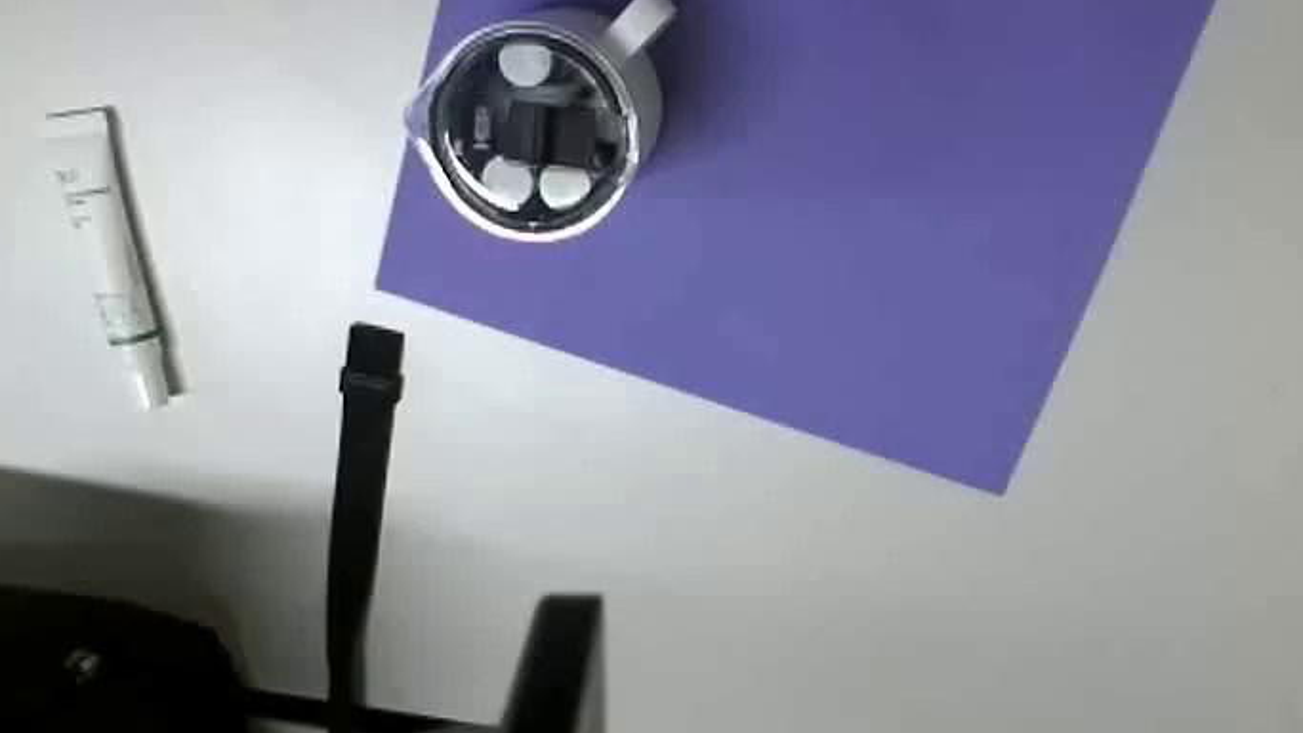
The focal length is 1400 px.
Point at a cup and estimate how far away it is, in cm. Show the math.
Pixel: (535, 113)
Edge pixels: (422, 155), (660, 101)
Apparent span = √((660 − 422)² + (155 − 101)²) = 244 px
Actual span ≈ 9.8 cm
Distance from the camera = focal length × actual span ÷ apparent span = 1400 × 9.8 ÷ 244 = 56.2 cm
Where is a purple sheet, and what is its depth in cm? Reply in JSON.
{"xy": [924, 52], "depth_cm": 62.4}
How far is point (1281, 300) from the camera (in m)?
0.66
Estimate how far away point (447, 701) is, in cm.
76.9
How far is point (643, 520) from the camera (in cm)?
72.0
